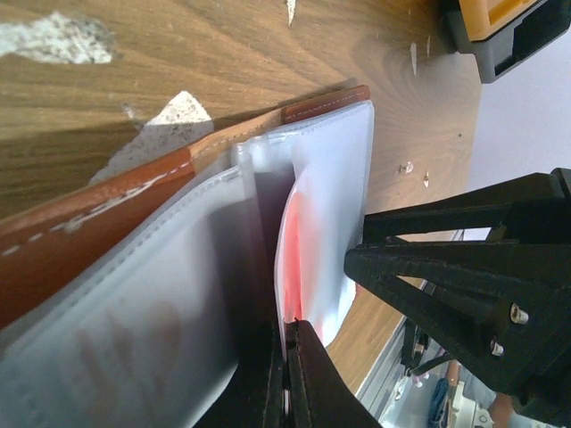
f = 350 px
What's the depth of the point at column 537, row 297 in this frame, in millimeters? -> I'd say 105 mm.
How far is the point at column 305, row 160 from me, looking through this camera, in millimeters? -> Around 103 mm.
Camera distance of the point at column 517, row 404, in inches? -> The camera is 5.1 in from the point at column 517, row 404.
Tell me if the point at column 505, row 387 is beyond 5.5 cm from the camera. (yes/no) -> yes
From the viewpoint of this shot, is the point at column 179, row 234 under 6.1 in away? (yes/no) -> yes
